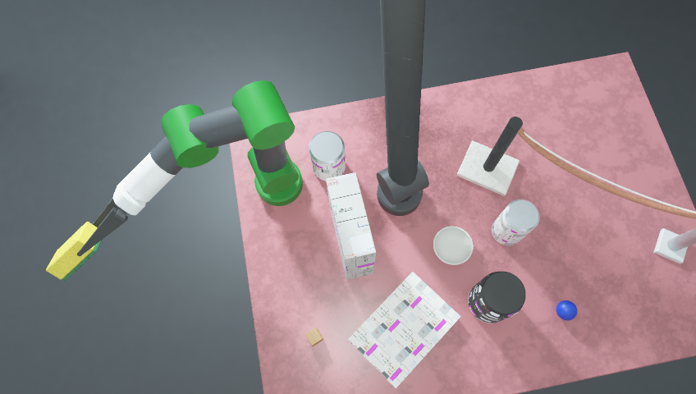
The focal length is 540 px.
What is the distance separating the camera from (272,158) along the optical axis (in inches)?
39.21

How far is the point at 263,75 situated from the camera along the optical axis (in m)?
2.32

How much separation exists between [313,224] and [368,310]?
0.711 feet

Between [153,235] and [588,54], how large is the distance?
196.1 cm

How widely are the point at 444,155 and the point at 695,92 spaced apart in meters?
1.65

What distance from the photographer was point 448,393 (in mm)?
1053

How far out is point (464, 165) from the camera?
1193mm

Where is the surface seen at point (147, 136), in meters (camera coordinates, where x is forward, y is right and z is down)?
(2.229, -0.827, -0.249)

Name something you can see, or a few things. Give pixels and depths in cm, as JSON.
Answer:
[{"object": "jar", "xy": [496, 297], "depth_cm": 99.0}, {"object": "sponge", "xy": [70, 251], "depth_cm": 98.8}, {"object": "block", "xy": [314, 336], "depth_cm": 106.6}, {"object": "can", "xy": [327, 155], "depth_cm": 110.2}]

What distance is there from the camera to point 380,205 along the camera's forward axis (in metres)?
1.18

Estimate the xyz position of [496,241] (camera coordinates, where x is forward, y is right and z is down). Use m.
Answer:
(1.151, 0.317, 0.095)

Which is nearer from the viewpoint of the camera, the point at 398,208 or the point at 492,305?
the point at 492,305

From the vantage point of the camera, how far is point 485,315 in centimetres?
103.4

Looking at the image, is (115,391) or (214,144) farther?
(115,391)

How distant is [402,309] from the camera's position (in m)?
1.09

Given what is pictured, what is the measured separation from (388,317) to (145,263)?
4.242 feet

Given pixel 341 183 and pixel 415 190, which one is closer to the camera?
pixel 341 183

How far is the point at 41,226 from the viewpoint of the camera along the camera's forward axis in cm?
211.0
